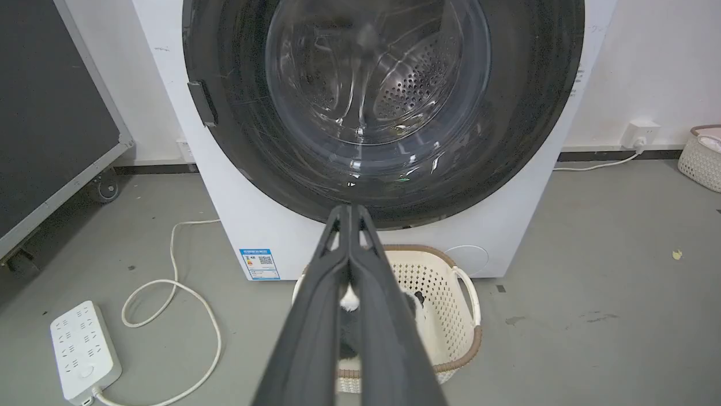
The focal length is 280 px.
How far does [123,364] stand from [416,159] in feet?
2.375

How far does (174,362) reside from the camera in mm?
563

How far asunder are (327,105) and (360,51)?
95 mm

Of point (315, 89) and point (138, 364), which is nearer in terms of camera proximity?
point (315, 89)

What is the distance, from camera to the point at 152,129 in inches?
40.40

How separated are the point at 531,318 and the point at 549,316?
0.133 feet

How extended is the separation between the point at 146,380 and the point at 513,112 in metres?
0.805

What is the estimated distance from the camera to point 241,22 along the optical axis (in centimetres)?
33.5

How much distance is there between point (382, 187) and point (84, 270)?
0.913 meters

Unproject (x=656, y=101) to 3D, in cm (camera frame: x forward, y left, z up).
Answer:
(91.3, -101.6, 34.9)

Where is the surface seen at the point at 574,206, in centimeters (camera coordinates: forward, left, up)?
(87.2, -67.1, -1.1)

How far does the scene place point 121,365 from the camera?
1.837 ft

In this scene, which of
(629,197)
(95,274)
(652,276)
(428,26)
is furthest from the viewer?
(629,197)

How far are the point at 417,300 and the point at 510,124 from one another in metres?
0.342

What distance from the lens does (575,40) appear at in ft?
1.002

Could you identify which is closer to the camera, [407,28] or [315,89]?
[407,28]

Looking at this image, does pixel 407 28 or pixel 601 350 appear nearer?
pixel 407 28

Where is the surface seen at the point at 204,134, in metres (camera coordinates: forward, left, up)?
(0.432, 0.244, 0.106)

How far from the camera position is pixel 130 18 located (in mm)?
795

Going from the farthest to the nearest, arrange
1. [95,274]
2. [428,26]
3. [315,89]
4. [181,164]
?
1. [181,164]
2. [95,274]
3. [315,89]
4. [428,26]

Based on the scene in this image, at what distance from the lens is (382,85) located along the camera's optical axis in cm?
43.1

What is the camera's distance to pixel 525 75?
1.132 ft

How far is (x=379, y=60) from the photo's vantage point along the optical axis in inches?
16.09
